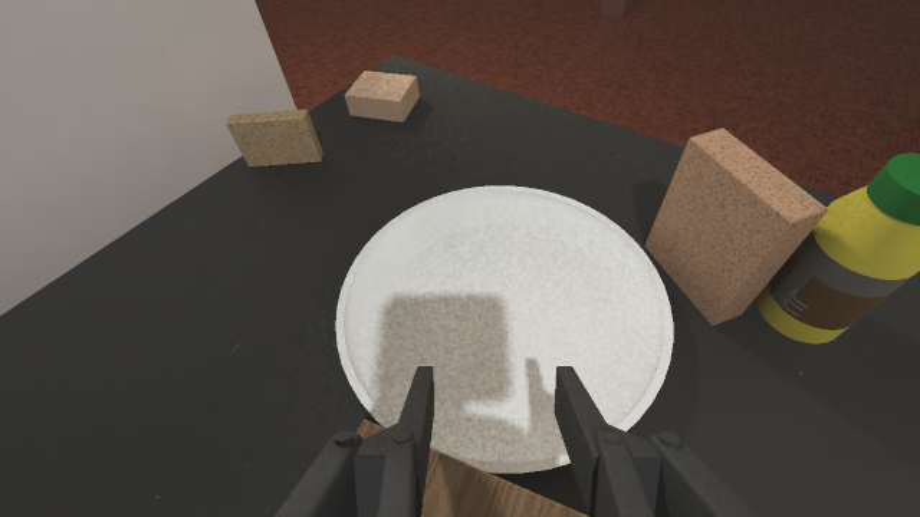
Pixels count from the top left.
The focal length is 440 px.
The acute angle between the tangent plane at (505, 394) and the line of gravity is 90 degrees.
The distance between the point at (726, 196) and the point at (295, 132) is 29.2 centimeters.
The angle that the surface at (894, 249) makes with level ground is 67 degrees.
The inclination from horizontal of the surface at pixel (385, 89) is 0 degrees.
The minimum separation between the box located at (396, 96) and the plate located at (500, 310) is 11.6 centimeters.
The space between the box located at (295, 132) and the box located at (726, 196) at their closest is 25.6 centimeters.
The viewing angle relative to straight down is 39 degrees.
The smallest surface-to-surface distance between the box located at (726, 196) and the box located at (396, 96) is 22.8 centimeters.
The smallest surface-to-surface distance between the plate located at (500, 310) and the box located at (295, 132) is 10.7 centimeters.
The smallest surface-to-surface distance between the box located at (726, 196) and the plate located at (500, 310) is 1.2 centimeters.
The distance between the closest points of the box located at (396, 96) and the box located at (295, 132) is 5.5 centimeters.
